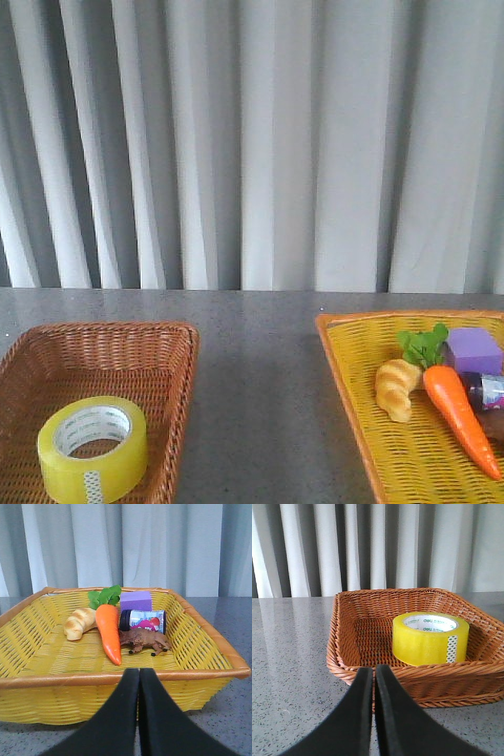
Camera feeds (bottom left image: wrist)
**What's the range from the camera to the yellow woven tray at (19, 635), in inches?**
14.9

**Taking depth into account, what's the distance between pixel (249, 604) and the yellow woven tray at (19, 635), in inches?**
22.0

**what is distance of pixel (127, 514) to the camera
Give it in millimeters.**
661

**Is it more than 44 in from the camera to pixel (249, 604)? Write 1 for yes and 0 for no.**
0

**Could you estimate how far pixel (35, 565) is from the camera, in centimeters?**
75.0

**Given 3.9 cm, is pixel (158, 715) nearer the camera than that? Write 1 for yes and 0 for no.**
0

